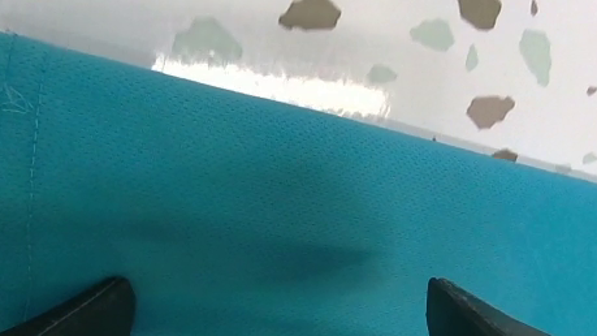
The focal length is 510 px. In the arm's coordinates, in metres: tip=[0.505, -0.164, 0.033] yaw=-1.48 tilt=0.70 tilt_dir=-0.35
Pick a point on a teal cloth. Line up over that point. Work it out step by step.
Teal cloth: at (271, 202)
Where the gripper would land: (268, 278)
Gap right in the image ≈ 0.001 m
Gap up in the image ≈ 0.024 m
Image right, in the arm's axes = (cos(yaw), sin(yaw)) = (cos(-1.48), sin(-1.48)) = (0.091, -0.996)
Image up, in the arm's axes = (-sin(yaw), cos(yaw)) = (0.996, 0.091)
Move = gap right × image right + gap up × image up = 0.001 × (0.091, -0.996) + 0.024 × (0.996, 0.091) = (0.024, 0.001) m
Target = tip + move = (0.505, -0.164) + (0.024, 0.001) = (0.529, -0.163) m
Distance to move = √(0.024² + 0.001²) = 0.024 m
Already lined up (within 0.02 m)? 0.024 ≥ 0.02, so no
